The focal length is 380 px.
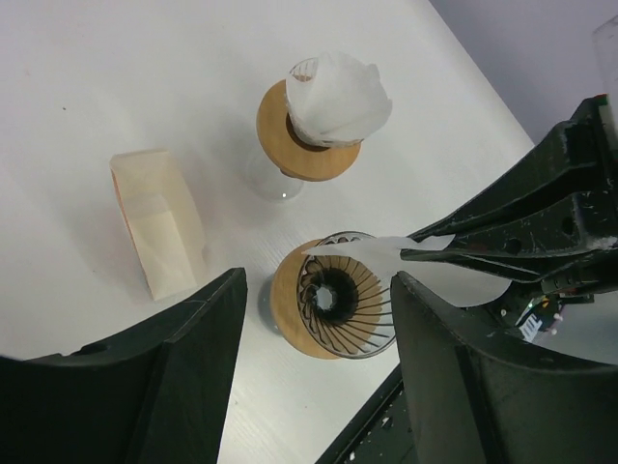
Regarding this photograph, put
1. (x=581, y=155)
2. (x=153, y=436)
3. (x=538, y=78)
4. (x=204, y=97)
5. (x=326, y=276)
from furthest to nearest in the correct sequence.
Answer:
(x=538, y=78) > (x=204, y=97) > (x=326, y=276) > (x=581, y=155) > (x=153, y=436)

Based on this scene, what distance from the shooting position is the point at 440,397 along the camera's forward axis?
88 millimetres

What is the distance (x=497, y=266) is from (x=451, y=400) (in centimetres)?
15.9

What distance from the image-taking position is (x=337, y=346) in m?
0.325

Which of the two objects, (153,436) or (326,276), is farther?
(326,276)

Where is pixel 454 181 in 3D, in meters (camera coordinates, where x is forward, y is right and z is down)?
(0.660, 0.246, -0.090)

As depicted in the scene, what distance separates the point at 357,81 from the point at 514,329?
499mm

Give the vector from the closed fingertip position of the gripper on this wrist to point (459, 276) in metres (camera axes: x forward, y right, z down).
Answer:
(0.077, 0.086, 0.008)

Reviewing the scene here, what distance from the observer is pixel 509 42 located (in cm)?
72.8

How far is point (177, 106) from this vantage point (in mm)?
508

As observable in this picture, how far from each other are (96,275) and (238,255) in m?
0.166

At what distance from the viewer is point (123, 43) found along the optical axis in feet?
1.637

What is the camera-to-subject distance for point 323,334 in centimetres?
32.7

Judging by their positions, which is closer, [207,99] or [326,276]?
[326,276]

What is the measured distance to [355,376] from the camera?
517 mm

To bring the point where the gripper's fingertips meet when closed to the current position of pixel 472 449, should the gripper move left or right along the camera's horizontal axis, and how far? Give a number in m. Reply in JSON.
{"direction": "right", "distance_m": 0.030}

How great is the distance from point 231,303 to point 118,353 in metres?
0.057

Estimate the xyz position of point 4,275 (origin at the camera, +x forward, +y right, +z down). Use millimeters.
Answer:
(399, -331, 45)

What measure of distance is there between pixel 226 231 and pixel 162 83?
22.0cm

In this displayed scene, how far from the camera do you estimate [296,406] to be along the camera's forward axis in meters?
0.479

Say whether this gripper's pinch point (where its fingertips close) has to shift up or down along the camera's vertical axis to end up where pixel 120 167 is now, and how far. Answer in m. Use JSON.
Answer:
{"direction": "up", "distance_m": 0.078}

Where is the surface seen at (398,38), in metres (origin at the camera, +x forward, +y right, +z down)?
(0.684, 0.154, -0.355)

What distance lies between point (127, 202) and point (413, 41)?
1.962 ft

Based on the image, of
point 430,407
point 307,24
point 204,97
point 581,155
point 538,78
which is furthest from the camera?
point 538,78

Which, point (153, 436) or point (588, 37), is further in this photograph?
point (588, 37)

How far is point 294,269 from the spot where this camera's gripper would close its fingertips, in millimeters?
223

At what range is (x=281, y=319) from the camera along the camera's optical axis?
0.356 metres
